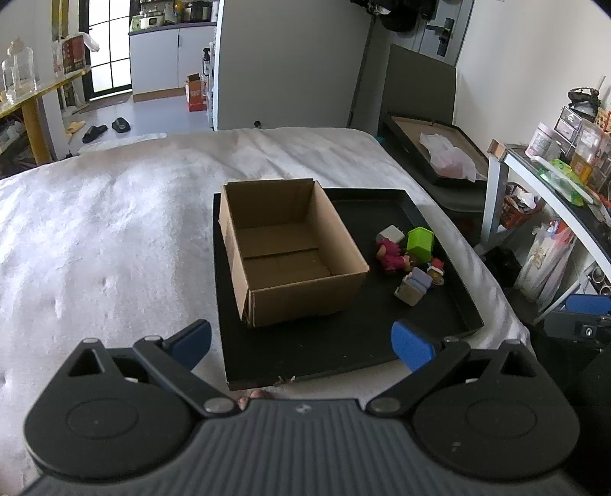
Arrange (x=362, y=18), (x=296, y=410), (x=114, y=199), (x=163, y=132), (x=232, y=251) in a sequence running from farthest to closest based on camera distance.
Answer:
1. (x=163, y=132)
2. (x=362, y=18)
3. (x=114, y=199)
4. (x=232, y=251)
5. (x=296, y=410)

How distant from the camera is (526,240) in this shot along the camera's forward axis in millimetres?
829

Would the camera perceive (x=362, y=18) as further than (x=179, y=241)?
Yes

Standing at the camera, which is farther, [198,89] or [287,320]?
[198,89]

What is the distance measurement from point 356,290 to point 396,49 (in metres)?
0.940

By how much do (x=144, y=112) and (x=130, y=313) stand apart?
241.9 cm

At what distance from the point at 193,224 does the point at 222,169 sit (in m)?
0.210

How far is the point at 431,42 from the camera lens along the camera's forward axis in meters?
0.983

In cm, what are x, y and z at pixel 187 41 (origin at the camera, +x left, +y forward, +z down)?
(106.4, 193.6, -196.3)

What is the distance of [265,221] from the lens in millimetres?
475

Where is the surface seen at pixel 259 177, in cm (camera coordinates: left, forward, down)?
(9.9, 64.3, -17.6)

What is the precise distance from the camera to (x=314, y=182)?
17.78 inches

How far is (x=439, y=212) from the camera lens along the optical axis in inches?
24.50

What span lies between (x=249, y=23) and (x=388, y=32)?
2.644ft

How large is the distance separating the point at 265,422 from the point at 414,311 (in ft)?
1.389

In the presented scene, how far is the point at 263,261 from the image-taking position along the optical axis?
0.439 m

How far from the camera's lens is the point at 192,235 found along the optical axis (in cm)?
46.5

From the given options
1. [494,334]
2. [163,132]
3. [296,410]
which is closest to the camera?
[296,410]

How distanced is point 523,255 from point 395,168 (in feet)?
2.125

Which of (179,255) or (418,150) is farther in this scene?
(418,150)

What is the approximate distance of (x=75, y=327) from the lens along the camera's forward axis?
1.024 ft

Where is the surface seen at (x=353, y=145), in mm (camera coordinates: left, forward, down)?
(-156, 804, -324)

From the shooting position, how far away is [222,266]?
0.414 metres
